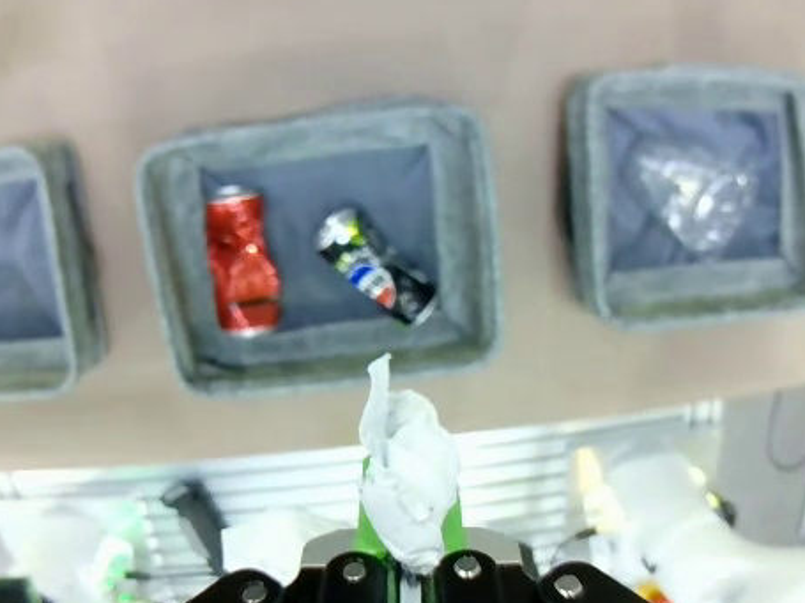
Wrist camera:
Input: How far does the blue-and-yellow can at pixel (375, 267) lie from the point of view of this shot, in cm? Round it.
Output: 55 centimeters or so.
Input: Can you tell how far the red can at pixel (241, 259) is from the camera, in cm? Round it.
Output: It's about 55 centimeters away.
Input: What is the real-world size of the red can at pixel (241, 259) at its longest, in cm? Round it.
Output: Probably 13 centimeters.
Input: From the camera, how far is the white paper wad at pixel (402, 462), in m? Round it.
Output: The white paper wad at pixel (402, 462) sits about 0.12 meters away.
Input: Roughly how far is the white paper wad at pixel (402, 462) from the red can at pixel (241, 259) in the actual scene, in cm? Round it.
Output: Approximately 45 centimeters.
